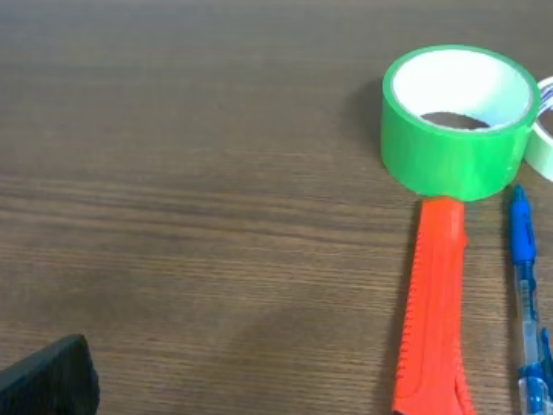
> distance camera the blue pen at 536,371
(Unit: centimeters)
22 cm.
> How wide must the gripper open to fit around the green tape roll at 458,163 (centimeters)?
8 cm.
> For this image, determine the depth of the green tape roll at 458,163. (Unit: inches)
11 in.
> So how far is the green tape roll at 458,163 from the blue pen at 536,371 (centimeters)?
11 cm.
